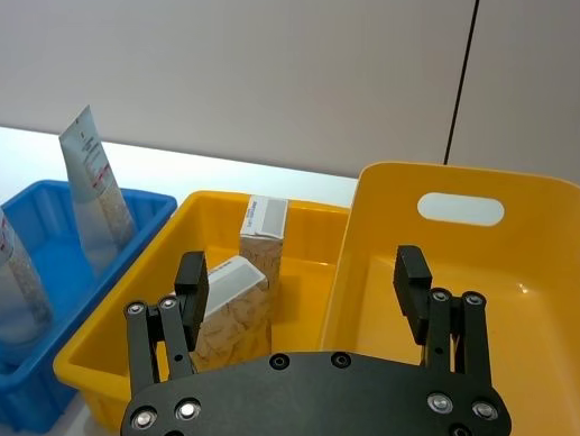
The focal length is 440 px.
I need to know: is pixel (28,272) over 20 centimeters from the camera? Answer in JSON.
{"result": true}
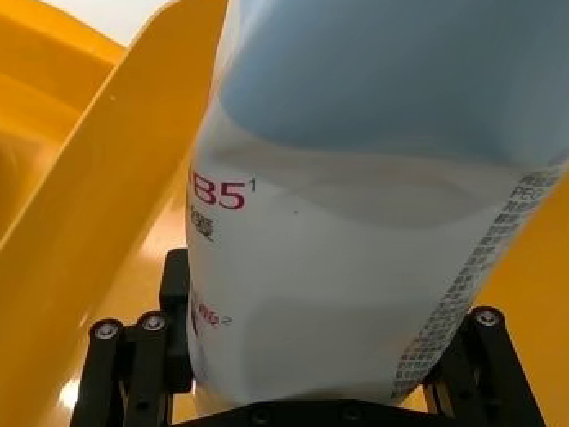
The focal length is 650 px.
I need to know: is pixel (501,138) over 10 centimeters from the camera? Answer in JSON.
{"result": false}
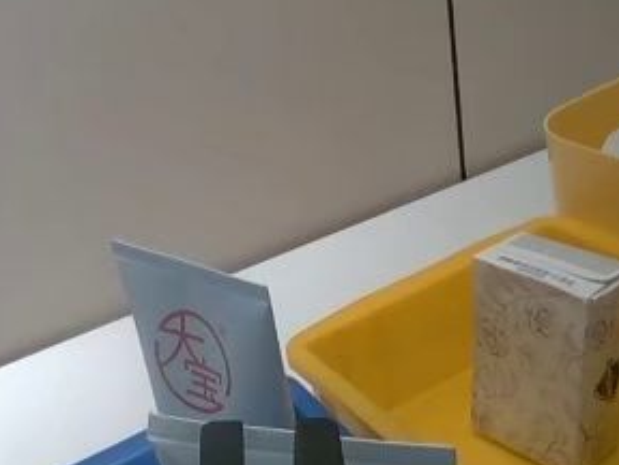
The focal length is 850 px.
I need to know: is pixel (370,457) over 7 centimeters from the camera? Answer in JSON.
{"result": true}
